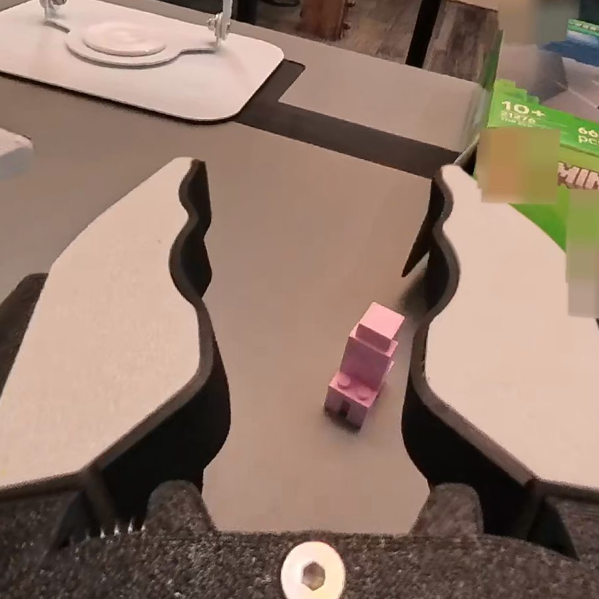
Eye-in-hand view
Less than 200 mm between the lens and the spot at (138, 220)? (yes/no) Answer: yes
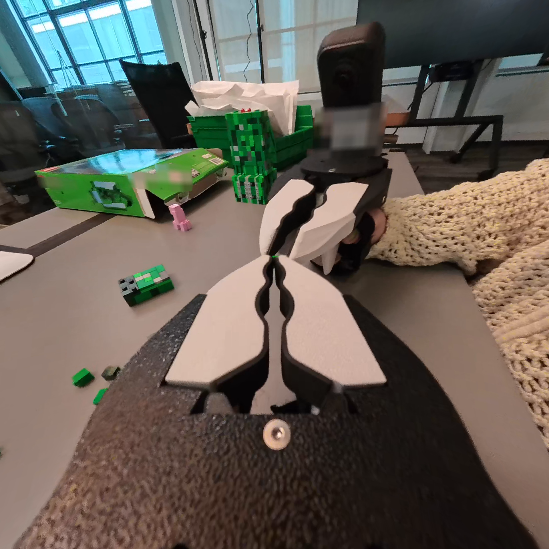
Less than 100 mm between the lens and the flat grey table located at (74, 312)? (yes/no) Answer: no
